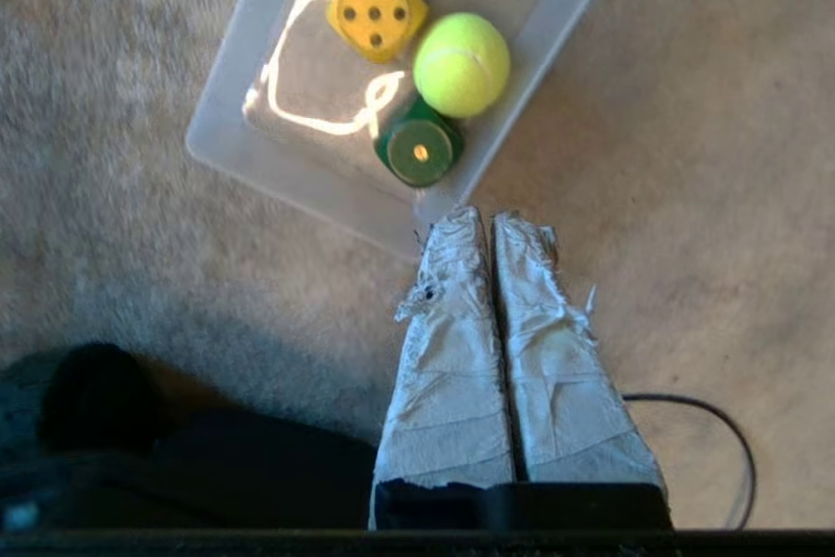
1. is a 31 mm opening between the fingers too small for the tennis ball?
Yes.
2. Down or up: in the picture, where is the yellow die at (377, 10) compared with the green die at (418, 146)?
Up.
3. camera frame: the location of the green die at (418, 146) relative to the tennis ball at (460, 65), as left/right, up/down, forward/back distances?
Left by 28 mm, down by 46 mm and forward by 30 mm.
